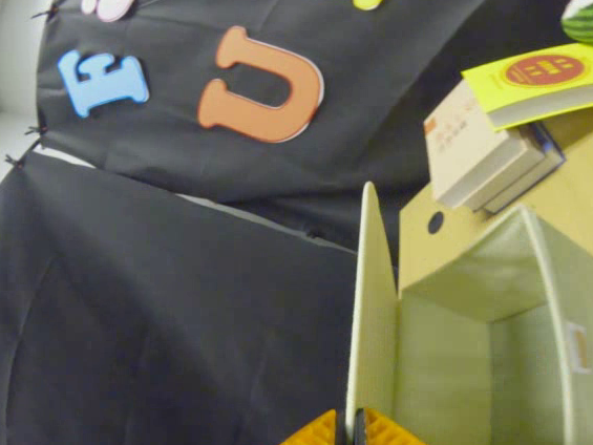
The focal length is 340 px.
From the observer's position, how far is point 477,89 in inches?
16.50

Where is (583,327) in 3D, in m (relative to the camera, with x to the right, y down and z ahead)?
(0.205, 0.080, 0.166)

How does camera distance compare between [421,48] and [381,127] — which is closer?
[421,48]

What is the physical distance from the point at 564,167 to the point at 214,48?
0.762 metres

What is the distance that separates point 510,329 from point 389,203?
0.648 meters

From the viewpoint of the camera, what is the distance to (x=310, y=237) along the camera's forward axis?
44.83 inches

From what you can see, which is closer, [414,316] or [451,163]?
[414,316]

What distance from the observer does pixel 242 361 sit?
2.755 feet

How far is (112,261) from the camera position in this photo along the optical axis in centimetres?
83.7

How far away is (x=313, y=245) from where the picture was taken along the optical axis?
1096mm

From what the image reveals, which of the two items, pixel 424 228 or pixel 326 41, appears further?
pixel 424 228

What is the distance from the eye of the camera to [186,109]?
82.5cm

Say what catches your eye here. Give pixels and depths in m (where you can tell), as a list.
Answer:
- lid (374, 306)
- box (588, 360): 0.147 m

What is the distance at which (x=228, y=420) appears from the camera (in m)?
0.736

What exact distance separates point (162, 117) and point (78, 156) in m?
0.423

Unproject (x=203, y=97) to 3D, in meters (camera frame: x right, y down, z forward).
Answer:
(-0.246, -0.373, 0.790)

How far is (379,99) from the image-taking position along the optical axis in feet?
2.342

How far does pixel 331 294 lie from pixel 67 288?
80.1 centimetres
